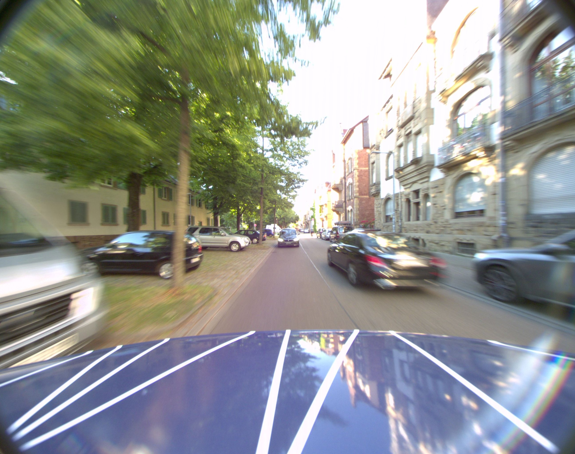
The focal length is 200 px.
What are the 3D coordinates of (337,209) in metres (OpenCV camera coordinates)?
(7.37, -2.98, 30.11)

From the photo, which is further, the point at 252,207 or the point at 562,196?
the point at 252,207

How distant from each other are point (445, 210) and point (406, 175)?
12.5ft

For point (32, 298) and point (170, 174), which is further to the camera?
point (170, 174)

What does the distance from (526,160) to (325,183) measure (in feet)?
158

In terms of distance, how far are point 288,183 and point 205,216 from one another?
859 inches

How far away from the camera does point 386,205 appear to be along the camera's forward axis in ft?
57.1

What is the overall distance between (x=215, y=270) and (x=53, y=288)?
609cm

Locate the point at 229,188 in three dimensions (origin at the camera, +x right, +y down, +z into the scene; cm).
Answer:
(-433, -299, 1481)

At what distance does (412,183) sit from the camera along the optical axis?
518 inches

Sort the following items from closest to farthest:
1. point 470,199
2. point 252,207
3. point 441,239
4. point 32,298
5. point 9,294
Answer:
point 9,294
point 32,298
point 470,199
point 441,239
point 252,207

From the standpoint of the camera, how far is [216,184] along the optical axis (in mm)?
14436

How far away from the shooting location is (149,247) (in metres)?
6.12

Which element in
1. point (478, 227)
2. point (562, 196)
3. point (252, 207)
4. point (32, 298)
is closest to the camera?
point (32, 298)

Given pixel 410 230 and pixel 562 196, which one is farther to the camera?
pixel 410 230

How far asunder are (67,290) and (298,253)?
40.1 feet

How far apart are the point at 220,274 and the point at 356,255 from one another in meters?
4.84

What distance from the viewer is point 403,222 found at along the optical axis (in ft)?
47.6

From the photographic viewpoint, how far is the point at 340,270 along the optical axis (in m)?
6.06

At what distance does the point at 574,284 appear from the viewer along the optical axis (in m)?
2.87

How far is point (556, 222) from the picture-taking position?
614 cm

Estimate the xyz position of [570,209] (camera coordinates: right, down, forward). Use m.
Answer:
(8.35, -0.58, 5.97)

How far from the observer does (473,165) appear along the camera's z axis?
8941mm
